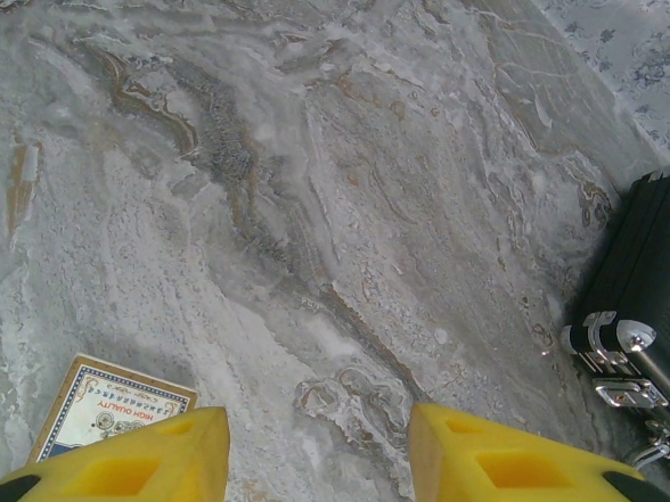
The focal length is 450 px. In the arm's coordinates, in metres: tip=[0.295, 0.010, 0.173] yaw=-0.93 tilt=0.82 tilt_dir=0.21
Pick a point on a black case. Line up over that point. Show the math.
Black case: at (637, 262)
Going straight down, the gripper lands at: (194, 406)
Offset right in the picture: about 0.305 m
Offset up in the picture: about 0.097 m
Picture right, in the arm's axes = (cos(yaw), sin(yaw)) = (cos(-0.93), sin(-0.93)) = (0.598, -0.802)
Picture up, in the arm's axes = (-sin(yaw), cos(yaw)) = (0.802, 0.598)
Move = offset right * picture right + offset up * picture up = 0.305 * (0.598, -0.802) + 0.097 * (0.802, 0.598) = (0.260, -0.187) m
New position = tip + move = (0.295, 0.010) + (0.260, -0.187) = (0.555, -0.177) m
Distance to move = sqrt(0.260^2 + (-0.187)^2) = 0.320 m
Lined up already (within 0.02 m)? 0.320 >= 0.02, so no
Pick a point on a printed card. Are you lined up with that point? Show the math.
Printed card: at (112, 400)
Going straight down, the gripper lands at: (194, 406)
Offset right in the picture: about -0.041 m
Offset up in the picture: about 0.004 m
Picture right, in the arm's axes = (cos(yaw), sin(yaw)) = (cos(-0.93), sin(-0.93)) = (0.598, -0.802)
Picture up, in the arm's axes = (-sin(yaw), cos(yaw)) = (0.802, 0.598)
Move = offset right * picture right + offset up * picture up = -0.041 * (0.598, -0.802) + 0.004 * (0.802, 0.598) = (-0.021, 0.035) m
New position = tip + move = (0.295, 0.010) + (-0.021, 0.035) = (0.274, 0.045) m
Distance to move = sqrt((-0.021)^2 + 0.035^2) = 0.041 m
Lined up (within 0.02 m)? 0.041 >= 0.02, so no
